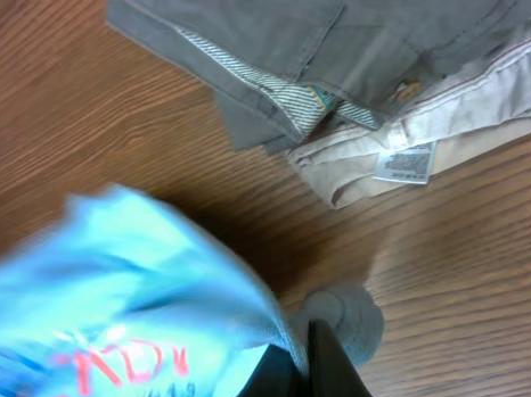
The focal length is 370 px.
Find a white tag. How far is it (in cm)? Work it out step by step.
Location: (405, 166)
Edges: (378, 157), (433, 163)
Apparent size = sqrt((433 - 378)**2 + (163 - 157)**2) = 55 px
True size ~ 3.5 cm
Depth = focal length * true size / apparent size = 370 * 3.5 / 55 = 23.5 cm
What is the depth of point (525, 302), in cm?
25.6
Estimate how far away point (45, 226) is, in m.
0.364
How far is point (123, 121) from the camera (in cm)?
33.1
